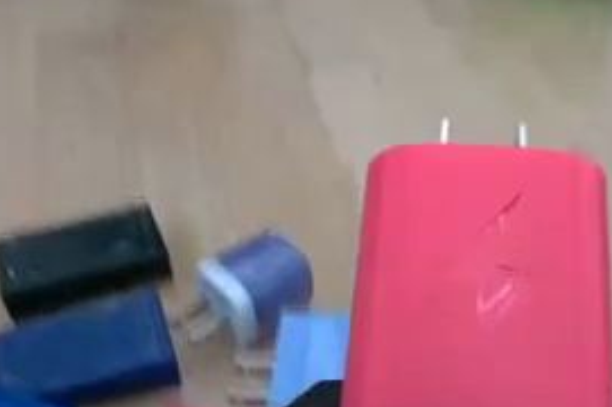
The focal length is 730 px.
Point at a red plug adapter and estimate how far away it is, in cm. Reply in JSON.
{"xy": [479, 396], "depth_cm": 7.8}
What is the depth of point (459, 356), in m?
0.080
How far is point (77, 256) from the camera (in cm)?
28.0
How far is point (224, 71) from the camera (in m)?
0.407
